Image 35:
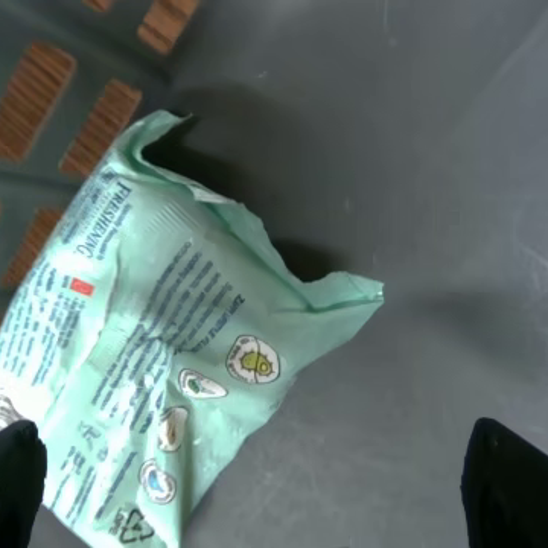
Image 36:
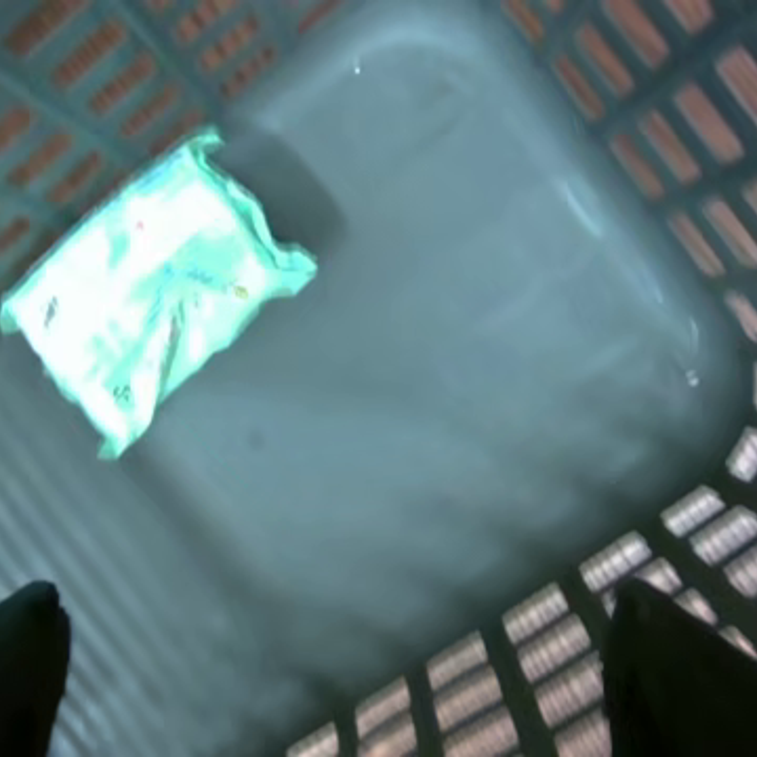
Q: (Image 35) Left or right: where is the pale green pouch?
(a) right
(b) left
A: b
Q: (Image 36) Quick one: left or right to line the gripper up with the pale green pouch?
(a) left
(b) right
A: a
